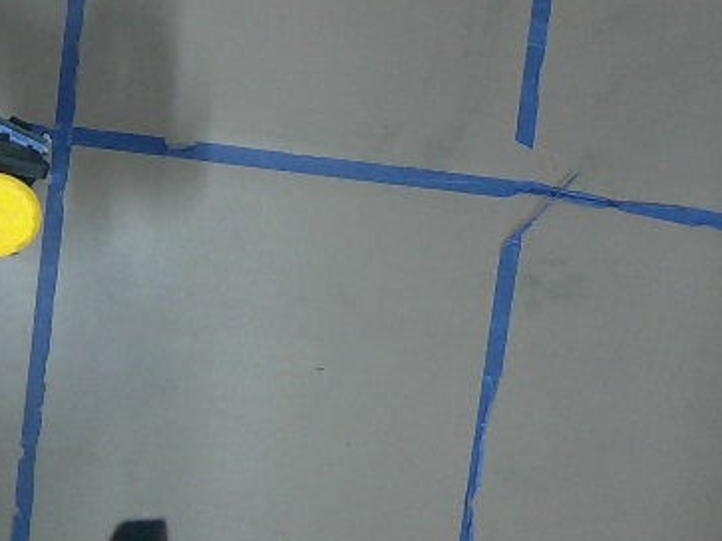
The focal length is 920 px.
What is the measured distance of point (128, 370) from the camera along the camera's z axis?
1.648ft

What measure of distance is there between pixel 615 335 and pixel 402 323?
113 millimetres

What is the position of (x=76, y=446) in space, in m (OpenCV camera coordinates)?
(-0.153, 0.094, 0.508)

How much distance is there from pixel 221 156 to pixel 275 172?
30 mm

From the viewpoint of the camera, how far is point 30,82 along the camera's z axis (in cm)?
48.4

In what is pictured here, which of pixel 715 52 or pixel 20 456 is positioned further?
pixel 20 456

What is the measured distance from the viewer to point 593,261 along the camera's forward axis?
489 millimetres

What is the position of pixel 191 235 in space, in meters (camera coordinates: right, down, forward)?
(-0.090, -0.019, 0.492)

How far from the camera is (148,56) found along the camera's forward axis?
0.480 m

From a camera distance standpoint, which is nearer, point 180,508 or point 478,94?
point 478,94

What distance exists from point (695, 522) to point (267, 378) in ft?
0.797

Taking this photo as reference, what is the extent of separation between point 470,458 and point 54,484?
225mm

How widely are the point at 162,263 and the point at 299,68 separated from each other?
12.7 cm

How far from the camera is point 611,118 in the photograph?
18.84 inches

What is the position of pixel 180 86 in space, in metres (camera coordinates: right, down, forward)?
(-0.095, -0.097, 0.482)

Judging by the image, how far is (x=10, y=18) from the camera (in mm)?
480

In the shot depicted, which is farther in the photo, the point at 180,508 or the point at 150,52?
the point at 180,508

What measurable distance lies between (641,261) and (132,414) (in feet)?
0.932

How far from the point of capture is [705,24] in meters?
0.471

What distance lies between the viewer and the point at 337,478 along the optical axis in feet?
1.663

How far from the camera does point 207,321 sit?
0.498 metres
